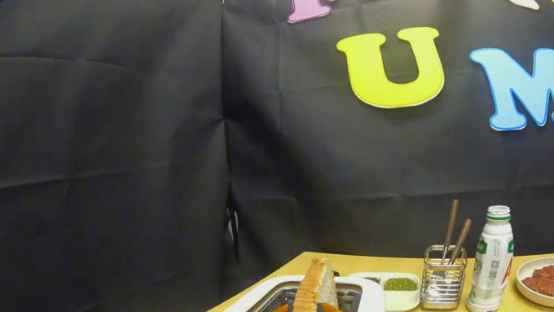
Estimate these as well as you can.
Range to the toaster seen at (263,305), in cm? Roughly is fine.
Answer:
Close to 20 cm.
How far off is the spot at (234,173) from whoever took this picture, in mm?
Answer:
It's about 904 mm away.
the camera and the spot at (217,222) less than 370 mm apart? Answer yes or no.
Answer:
no
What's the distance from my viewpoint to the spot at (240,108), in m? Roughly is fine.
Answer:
It's 0.89 m away.
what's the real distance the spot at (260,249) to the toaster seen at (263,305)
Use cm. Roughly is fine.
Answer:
Looks like 67 cm.
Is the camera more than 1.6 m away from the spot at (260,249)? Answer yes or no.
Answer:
no
